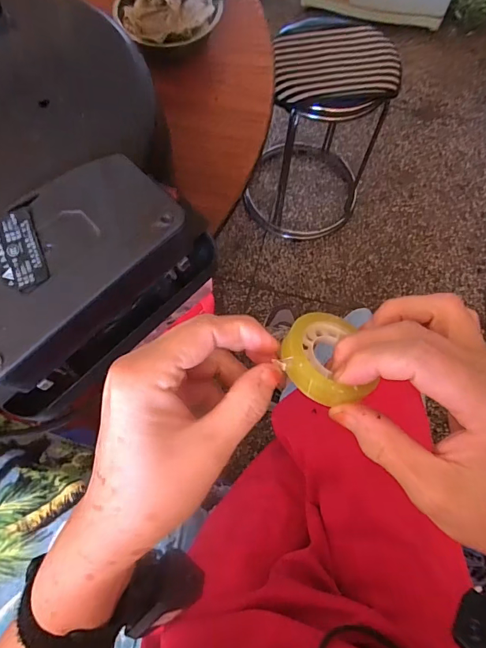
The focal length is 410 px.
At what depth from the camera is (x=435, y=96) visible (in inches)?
57.68

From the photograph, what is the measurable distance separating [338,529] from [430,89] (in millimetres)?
1591

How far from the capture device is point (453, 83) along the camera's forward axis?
149.4 centimetres

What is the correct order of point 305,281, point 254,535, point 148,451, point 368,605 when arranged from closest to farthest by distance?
point 148,451
point 368,605
point 254,535
point 305,281

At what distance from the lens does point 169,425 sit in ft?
0.641

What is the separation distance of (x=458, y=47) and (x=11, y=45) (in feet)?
5.803

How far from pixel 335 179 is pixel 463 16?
0.822 m

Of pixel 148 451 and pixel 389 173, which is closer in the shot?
pixel 148 451

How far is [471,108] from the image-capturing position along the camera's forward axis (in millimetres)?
1465

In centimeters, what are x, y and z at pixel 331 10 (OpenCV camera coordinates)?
(33.5, -118.4, 153.7)

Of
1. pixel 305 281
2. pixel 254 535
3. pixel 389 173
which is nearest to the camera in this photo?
pixel 254 535

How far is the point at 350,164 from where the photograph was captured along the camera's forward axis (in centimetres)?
139.1

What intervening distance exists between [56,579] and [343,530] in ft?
1.102

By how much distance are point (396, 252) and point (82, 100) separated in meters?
1.140

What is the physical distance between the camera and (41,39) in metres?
0.341

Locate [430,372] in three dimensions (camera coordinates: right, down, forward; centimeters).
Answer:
(8.4, 2.2, 18.2)

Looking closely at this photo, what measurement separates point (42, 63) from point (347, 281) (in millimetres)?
1031

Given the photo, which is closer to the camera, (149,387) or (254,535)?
(149,387)

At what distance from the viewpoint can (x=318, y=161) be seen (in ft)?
4.505

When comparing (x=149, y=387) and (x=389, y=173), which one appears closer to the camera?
(x=149, y=387)

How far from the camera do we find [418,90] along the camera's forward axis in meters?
1.470

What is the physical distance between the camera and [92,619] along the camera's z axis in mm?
225

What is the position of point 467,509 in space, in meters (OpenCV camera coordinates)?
(0.104, 0.085, 0.188)
